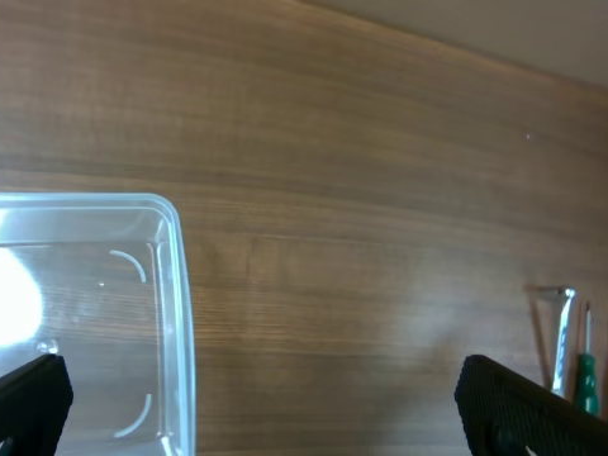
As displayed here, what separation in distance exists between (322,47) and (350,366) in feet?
1.10

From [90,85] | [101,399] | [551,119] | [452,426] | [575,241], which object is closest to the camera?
[101,399]

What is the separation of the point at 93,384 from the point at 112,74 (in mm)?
271

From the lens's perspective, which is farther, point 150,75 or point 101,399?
point 150,75

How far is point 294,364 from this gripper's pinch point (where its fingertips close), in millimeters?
283

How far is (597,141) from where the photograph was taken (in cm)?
58.3

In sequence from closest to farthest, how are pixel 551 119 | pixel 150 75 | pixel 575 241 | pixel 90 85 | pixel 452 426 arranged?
1. pixel 90 85
2. pixel 150 75
3. pixel 452 426
4. pixel 575 241
5. pixel 551 119

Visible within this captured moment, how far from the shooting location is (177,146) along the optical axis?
372mm

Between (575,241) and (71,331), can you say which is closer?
(71,331)

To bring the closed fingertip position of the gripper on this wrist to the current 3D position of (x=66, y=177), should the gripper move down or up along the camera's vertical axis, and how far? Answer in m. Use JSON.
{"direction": "up", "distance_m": 0.076}

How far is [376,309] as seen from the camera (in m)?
0.41

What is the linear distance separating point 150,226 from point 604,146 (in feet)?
1.96

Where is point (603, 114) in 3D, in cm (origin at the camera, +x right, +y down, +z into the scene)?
(41.2, -15.7, 60.2)

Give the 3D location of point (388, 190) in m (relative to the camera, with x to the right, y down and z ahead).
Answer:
(0.087, -0.039, 0.444)

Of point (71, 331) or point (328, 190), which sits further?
point (328, 190)

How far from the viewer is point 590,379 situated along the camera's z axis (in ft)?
1.56

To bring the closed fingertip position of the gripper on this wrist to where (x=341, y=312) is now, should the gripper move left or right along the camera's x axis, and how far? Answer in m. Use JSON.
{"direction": "right", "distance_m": 0.044}

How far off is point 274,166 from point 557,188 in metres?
0.37

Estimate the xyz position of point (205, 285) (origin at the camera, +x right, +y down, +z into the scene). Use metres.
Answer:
(-0.086, 0.050, 0.352)

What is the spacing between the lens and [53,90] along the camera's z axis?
0.34m

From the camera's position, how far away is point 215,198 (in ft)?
1.23

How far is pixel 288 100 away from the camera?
16.76 inches

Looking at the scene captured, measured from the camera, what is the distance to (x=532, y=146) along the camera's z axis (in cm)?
53.7

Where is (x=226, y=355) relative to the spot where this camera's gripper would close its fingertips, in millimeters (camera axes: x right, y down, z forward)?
(-57, 74, 250)

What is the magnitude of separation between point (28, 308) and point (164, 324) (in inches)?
4.08

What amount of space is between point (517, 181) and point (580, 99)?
190mm

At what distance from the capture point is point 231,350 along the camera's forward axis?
13.65 inches
